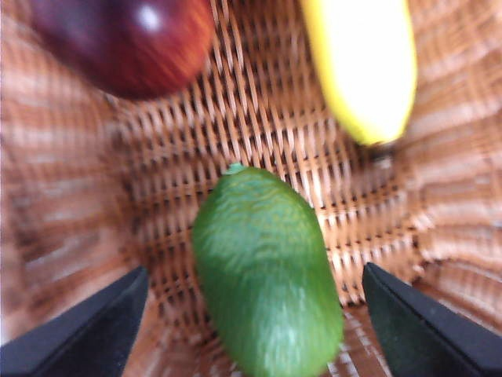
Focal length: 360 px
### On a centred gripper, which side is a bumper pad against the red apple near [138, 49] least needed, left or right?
right

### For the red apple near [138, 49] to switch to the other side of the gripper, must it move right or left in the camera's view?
right

